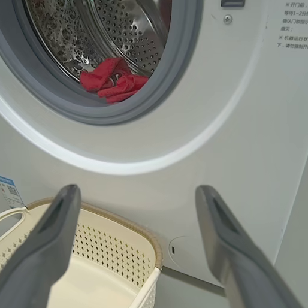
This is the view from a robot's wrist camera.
Is the steel drum @ (114, 12) at less than 100 centimeters from the camera? Answer: Yes.
How much distance separates the camera from the basket @ (117, 251), in centimeters? Just the number. Answer: 50.8
please estimate depth for the white machine @ (252, 131)
Answer in centimeters. Just the number. Answer: 32.0
How far off is point (231, 84) from whoever took this picture, in centimeters? Just the number. Answer: 31.7
the depth at point (77, 101), in centimeters? Just the number. Answer: 43.6
20 centimeters — is point (159, 100) closer than that to the camera? Answer: No.
